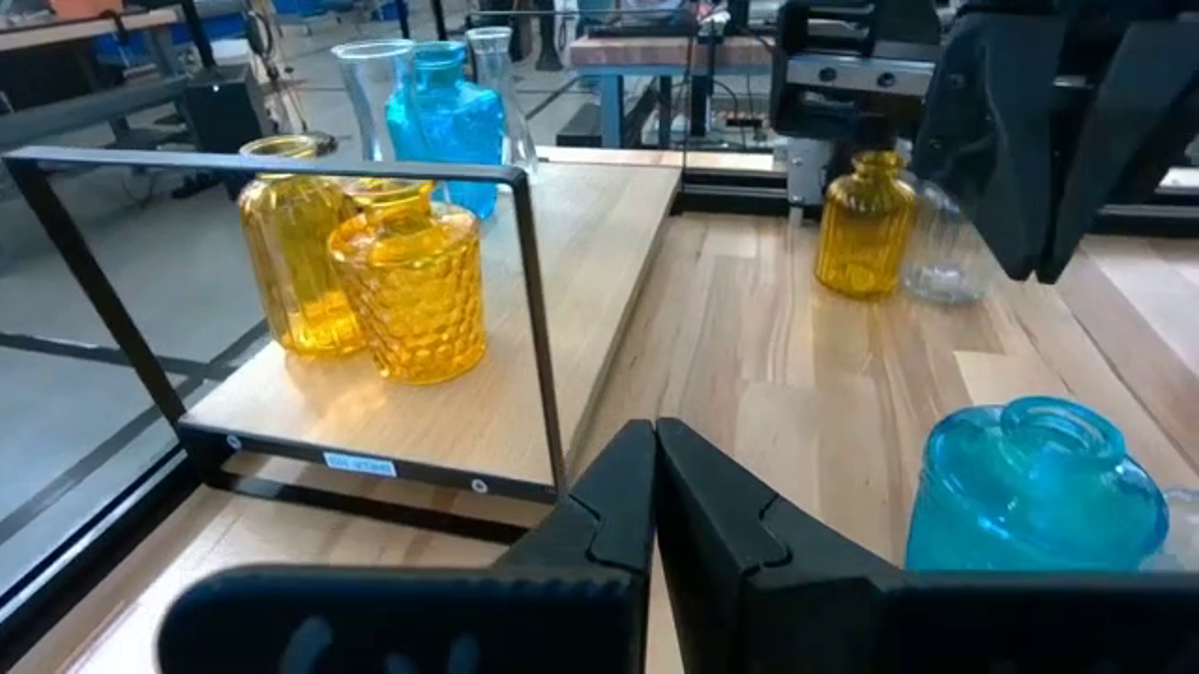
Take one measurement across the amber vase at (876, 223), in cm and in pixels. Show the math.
True size ~ 6.1 cm
Opposite edges: (823, 216), (910, 229)
Size in pixels = sqrt((910 - 823)**2 + (229 - 216)**2) = 88 px
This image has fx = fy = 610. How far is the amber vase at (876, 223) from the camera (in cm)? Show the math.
Distance from the camera = focal length * true size / size in pixels = 610 * 6.1 / 88 = 42.3 cm
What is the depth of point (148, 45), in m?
3.27
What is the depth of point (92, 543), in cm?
27.4
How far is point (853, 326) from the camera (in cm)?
42.4
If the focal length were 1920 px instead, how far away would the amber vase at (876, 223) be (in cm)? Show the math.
Distance from the camera = focal length * true size / size in pixels = 1920 * 6.1 / 88 = 133.1 cm
